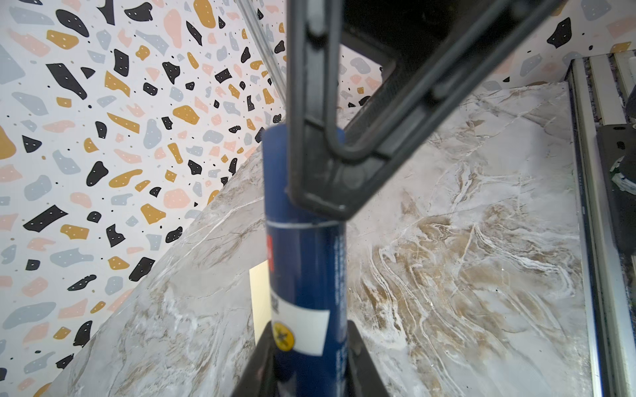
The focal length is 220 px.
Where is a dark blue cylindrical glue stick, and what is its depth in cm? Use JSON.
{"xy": [299, 371], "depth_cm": 6.4}
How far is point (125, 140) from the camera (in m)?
0.489
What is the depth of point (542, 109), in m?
0.393
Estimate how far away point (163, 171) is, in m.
0.553
